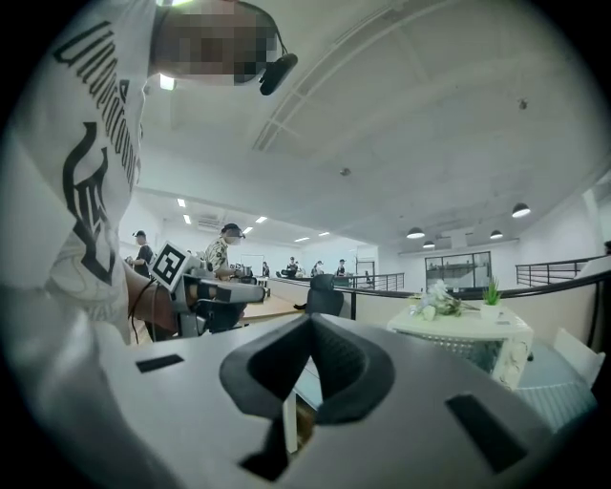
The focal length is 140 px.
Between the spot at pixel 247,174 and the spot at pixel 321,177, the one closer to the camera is the spot at pixel 247,174.
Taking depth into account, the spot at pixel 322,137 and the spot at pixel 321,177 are 0.97m apart.
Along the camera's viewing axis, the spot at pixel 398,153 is 2.45m out.
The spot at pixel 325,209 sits 3.36m from the camera.
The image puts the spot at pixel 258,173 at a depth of 2.47m.
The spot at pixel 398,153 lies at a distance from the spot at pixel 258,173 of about 2.88m.
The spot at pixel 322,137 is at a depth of 2.33m.
